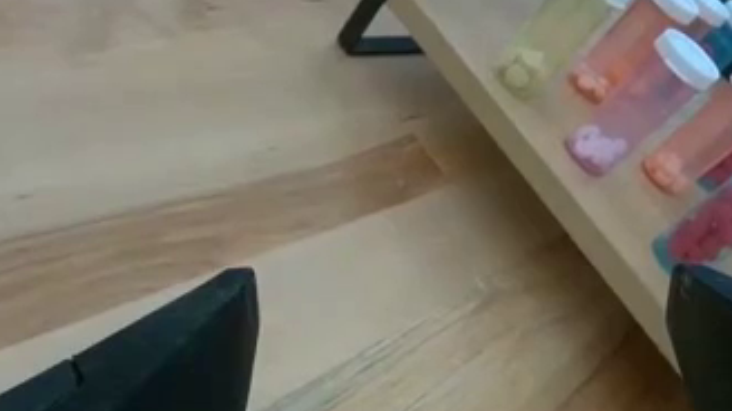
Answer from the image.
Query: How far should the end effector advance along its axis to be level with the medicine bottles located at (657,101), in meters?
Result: 0.18
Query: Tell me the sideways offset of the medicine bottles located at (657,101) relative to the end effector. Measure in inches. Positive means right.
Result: +4
